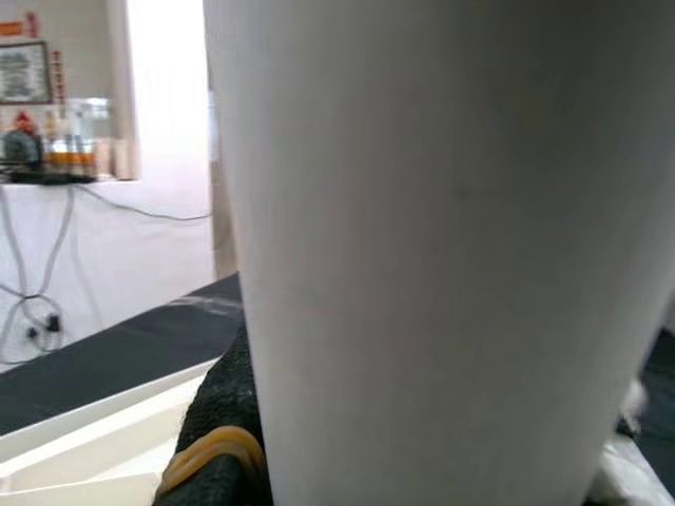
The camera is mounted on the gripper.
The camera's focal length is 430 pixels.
camera range to pixel 141,335 ... 57 cm
pixel 192,488 camera depth ... 6 cm
pixel 545,185 camera distance ... 4 cm
